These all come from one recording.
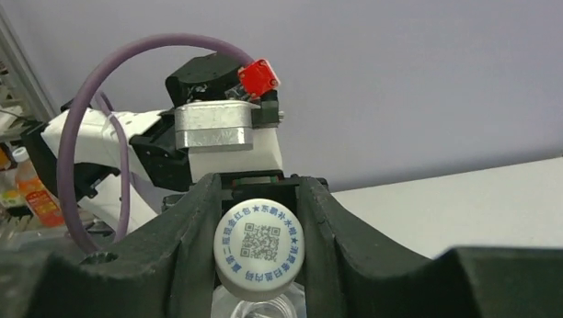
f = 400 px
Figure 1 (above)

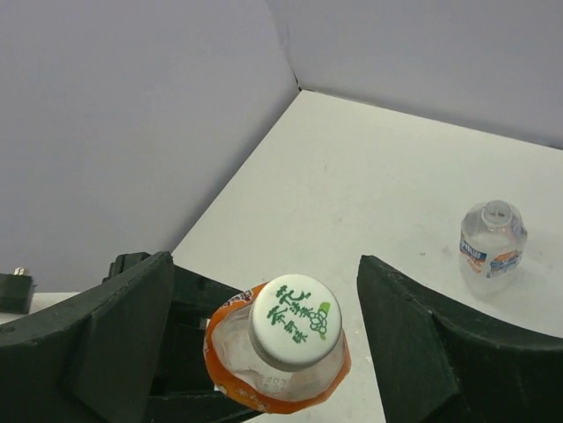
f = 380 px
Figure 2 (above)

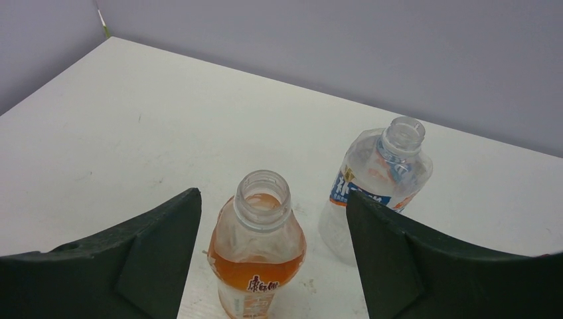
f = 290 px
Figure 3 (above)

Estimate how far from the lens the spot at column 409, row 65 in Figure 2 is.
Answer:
71.2 centimeters or so.
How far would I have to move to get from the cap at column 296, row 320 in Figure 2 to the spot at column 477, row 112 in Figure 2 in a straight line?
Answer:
Approximately 72.2 centimeters.
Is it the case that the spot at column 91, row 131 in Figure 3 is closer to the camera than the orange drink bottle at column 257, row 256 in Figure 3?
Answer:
No
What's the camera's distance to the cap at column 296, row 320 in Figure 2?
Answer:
It's about 12.3 centimeters away.
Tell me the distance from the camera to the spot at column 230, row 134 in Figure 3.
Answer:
That's 46.1 centimeters.
